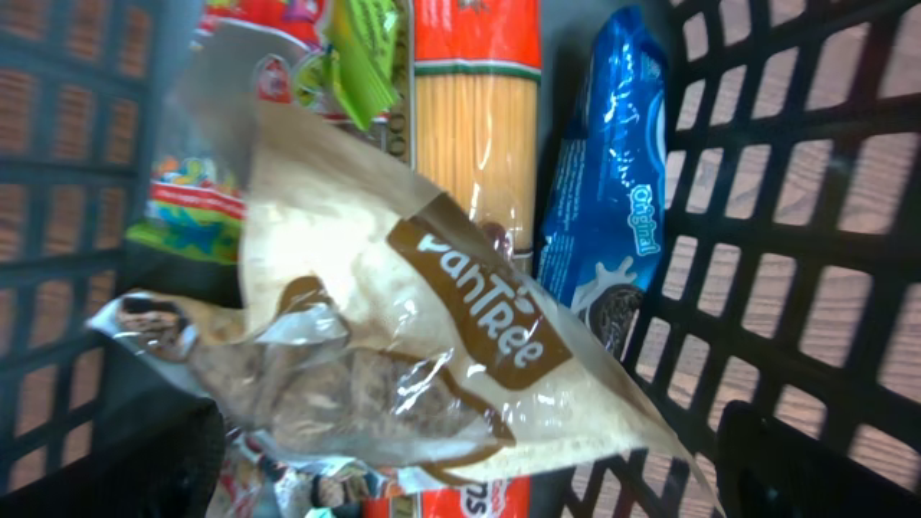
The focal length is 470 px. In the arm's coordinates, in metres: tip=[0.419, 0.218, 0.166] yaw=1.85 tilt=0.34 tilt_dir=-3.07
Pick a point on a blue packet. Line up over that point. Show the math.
Blue packet: pixel (602, 222)
Where the gripper would land: (442, 307)
Offset right in the image: about 0.069 m
Offset up in the image: about 0.037 m
Image right, in the arm's axes = (cos(yaw), sin(yaw)) = (cos(1.85), sin(1.85)) = (-0.276, 0.961)
Image up, in the arm's axes = (-sin(yaw), cos(yaw)) = (-0.961, -0.276)
Move = offset right * image right + offset up * image up = 0.069 * (-0.276, 0.961) + 0.037 * (-0.961, -0.276) = (-0.055, 0.056) m
Target = tip + move = (0.419, 0.218) + (-0.055, 0.056) = (0.364, 0.274) m
Distance to move = sqrt((-0.055)^2 + 0.056^2) = 0.078 m
Lined up to begin with (within 0.02 m)? 0.078 >= 0.02, so no
